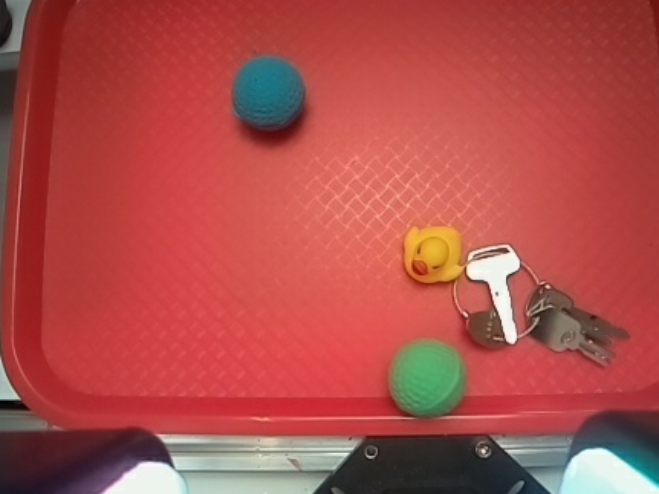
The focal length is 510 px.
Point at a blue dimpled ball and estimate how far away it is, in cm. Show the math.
Location: (269, 92)
Edge pixels: (269, 57), (269, 130)
Size in the image = 130 - 57 = 73 px
True size ~ 4.0 cm
Depth = focal length * true size / size in the image = 510 * 4.0 / 73 = 27.9 cm
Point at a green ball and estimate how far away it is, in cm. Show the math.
Location: (425, 377)
Edge pixels: (389, 378), (465, 378)
Size in the image = 465 - 389 = 76 px
True size ~ 4.0 cm
Depth = focal length * true size / size in the image = 510 * 4.0 / 76 = 26.8 cm
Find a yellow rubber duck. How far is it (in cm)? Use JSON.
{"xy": [430, 256], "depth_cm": 26.8}
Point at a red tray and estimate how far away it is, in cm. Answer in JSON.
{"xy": [198, 347], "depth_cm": 29.4}
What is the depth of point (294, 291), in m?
0.295
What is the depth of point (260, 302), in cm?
29.5
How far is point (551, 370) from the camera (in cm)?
28.4
